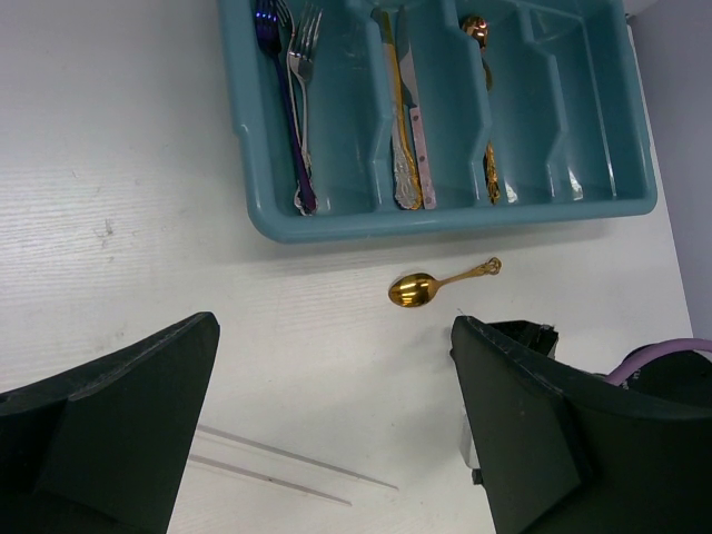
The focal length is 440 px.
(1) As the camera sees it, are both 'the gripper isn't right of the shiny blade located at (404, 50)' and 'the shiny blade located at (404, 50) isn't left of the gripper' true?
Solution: yes
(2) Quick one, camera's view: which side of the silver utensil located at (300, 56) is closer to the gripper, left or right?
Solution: right
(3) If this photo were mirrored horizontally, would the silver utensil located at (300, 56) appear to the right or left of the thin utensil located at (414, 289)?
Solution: right
